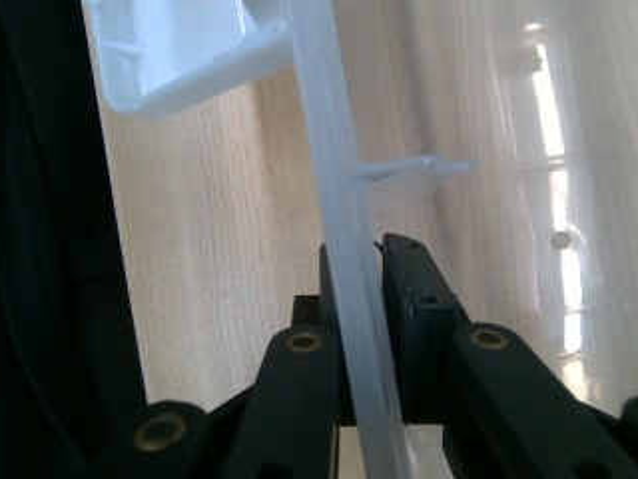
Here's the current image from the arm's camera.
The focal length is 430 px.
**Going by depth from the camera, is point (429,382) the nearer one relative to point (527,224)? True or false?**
True

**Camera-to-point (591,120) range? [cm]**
14.9

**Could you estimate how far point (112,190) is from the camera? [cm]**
16.2

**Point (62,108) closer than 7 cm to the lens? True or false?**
False

